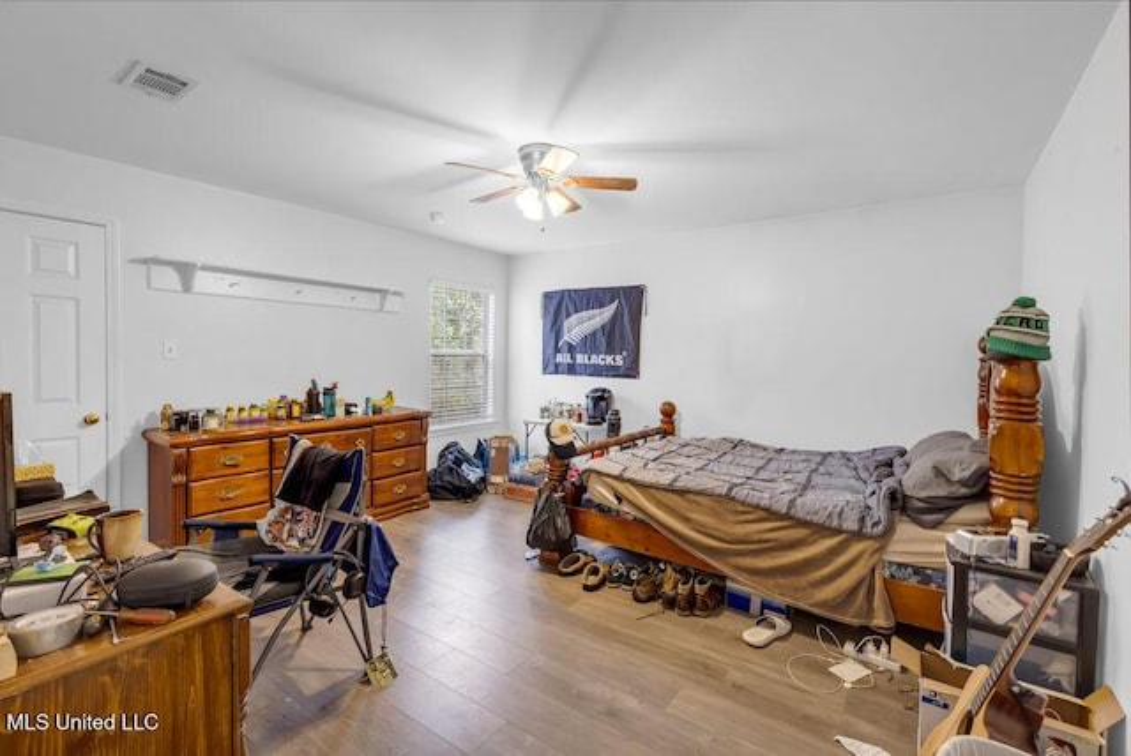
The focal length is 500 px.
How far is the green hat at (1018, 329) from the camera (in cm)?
185.6
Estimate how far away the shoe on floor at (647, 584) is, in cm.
285.8
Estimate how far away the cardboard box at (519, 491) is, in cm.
477.7
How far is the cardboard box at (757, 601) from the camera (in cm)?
271.7
